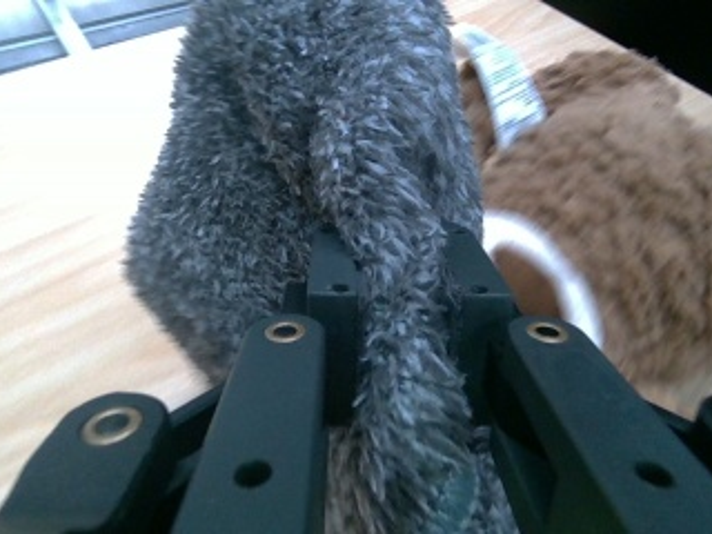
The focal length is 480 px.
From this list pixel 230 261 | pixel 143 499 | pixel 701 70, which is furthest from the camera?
pixel 701 70

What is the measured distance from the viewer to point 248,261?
0.421 ft

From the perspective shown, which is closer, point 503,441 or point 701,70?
point 503,441

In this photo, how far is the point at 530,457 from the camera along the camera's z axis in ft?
0.230

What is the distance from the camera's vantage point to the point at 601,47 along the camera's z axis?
444mm

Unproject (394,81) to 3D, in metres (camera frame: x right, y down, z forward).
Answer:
(0.008, -0.040, 0.103)

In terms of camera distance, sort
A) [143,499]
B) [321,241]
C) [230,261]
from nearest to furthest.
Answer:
[143,499] → [321,241] → [230,261]

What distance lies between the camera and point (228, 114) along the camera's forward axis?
134mm

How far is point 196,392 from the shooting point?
8.96 inches

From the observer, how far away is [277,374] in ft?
0.219

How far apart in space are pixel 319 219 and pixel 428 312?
4.0 cm

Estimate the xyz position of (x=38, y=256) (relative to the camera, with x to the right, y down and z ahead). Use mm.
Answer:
(-173, -5, 263)

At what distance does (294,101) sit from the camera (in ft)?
0.370

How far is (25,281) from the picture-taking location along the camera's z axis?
25.4 centimetres

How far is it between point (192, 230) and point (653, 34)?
0.565m

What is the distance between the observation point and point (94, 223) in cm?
27.9

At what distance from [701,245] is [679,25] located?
16.73 inches

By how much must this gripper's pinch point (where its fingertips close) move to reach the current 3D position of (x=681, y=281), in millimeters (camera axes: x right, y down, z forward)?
(123, 10, 81)

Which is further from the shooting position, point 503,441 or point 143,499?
point 503,441

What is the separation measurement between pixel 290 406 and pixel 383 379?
26 mm

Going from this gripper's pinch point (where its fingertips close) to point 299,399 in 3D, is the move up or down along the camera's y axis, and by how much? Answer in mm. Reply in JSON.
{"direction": "down", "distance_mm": 22}

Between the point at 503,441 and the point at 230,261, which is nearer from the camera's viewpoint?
the point at 503,441

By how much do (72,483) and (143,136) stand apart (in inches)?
12.40

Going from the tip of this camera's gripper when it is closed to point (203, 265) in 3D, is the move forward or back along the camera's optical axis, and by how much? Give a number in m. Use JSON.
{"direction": "forward", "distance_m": 0.023}

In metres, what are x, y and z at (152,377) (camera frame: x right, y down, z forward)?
(-0.097, 0.052, 0.230)

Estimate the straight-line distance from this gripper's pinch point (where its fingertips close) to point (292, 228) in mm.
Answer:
29

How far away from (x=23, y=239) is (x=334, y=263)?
253mm
